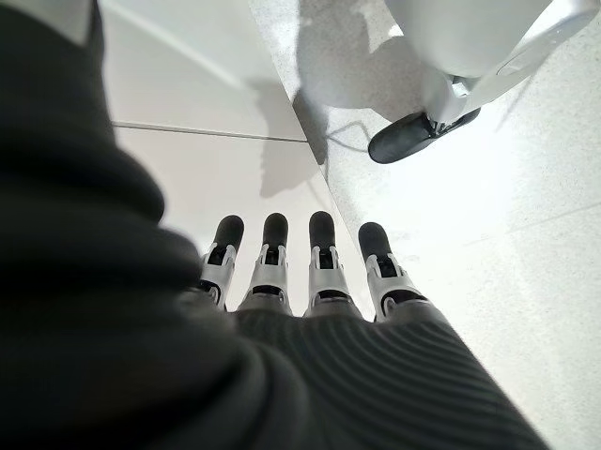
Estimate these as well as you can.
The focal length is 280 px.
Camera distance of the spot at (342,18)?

46.5 centimeters

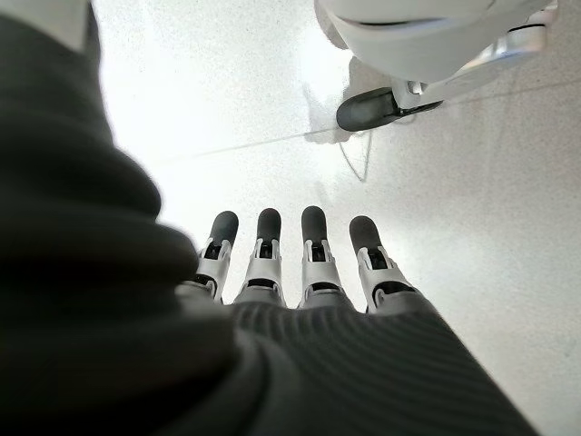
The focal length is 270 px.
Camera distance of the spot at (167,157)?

61.2 centimeters

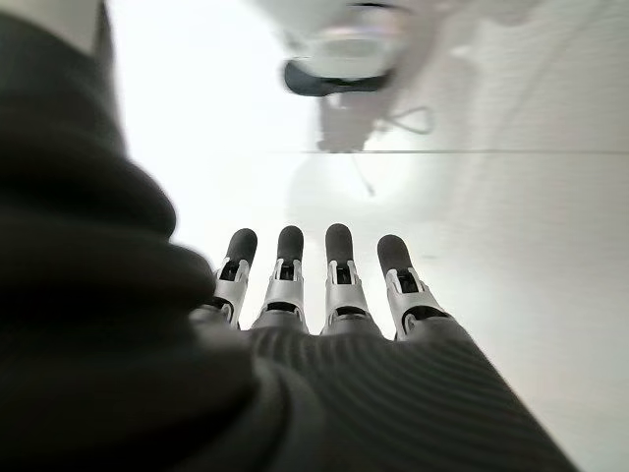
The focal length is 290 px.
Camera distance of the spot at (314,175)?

51.6 centimeters

